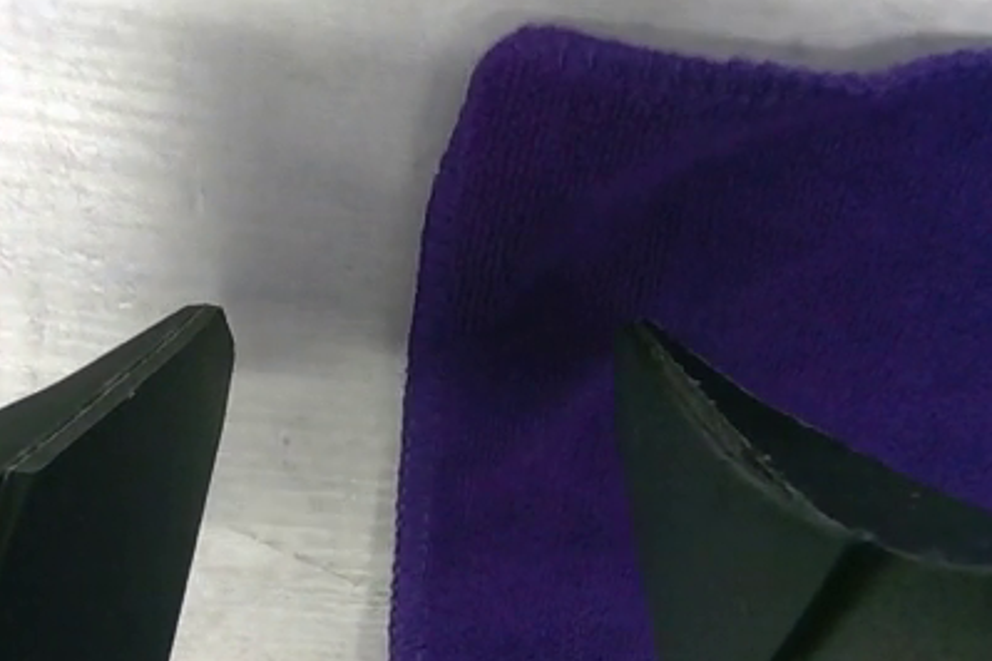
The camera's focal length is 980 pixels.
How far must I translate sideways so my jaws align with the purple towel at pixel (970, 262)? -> right: 8.9 cm
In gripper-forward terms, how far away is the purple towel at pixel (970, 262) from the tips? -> approx. 1.5 cm
